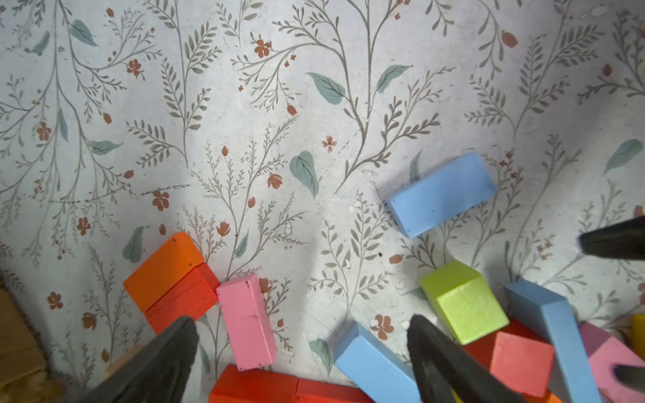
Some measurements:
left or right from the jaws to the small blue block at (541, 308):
Right.
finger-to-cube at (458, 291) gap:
9.4 centimeters.
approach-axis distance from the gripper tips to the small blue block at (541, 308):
2.4 centimeters.
